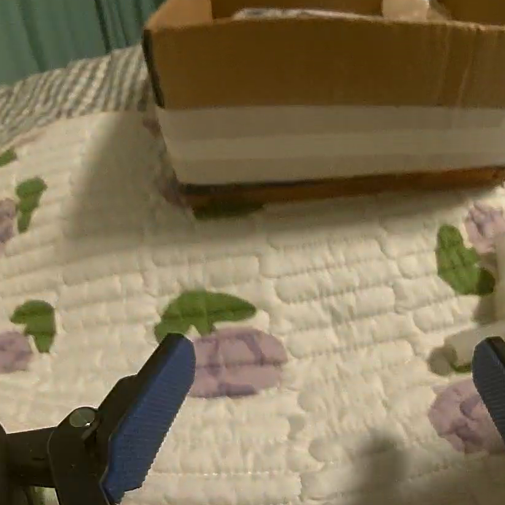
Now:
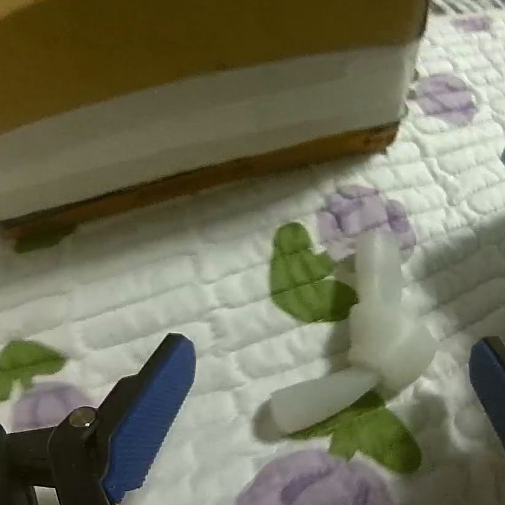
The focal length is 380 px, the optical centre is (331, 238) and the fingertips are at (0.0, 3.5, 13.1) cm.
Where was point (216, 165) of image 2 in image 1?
[397, 175]
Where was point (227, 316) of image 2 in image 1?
[406, 285]
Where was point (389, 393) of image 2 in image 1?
out of view
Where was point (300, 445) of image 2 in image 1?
[465, 376]
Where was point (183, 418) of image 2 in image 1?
[370, 360]
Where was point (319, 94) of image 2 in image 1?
[482, 135]
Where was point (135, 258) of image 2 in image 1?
[328, 235]
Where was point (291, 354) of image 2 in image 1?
[452, 316]
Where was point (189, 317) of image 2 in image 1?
[378, 282]
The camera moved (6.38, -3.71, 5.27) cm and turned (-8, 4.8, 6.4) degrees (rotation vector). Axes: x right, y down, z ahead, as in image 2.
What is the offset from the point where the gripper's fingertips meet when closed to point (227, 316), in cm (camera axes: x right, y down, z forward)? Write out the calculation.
Same point in image 1: (406, 285)
Lens distortion: small
Corrected for the turn = (406, 285) rotated by (8, -4.8, -6.4) degrees = (375, 225)
Parallax in x = 375 - 227 = 148 px
Pixels from centre = 375 - 331 = 44 px
Depth = (focal length · move right - pixels from centre · move ahead) / parallax = (380 · 6.38 - 44 · 5.27) / 148 = (2424.4 - 231.88) / 148 = 2192.52 / 148 = 14.8 cm
Right of the camera ≈ -4.2 cm
Down from the camera ≈ 3.2 cm
Offset = (right, down, depth) - fingertips = (-4.2, 3.2, 14.8) - (0.0, 3.5, 13.1) = (-4.2, -0.3, 1.7) cm
If I closed now, would that point be between the fingertips? no
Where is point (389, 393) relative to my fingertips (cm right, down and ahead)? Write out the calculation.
Same point in image 1: out of view, so can't triangulate
Depth by eye ≈ 12.5 cm
Right of the camera ≈ 2.1 cm
Down from the camera ≈ 5.5 cm
Offset = (right, down, depth) - fingertips = (2.1, 5.5, 12.5) - (0.0, 3.5, 13.1) = (2.1, 2.0, -0.6) cm
If I closed now, would that point be between the fingertips? maybe
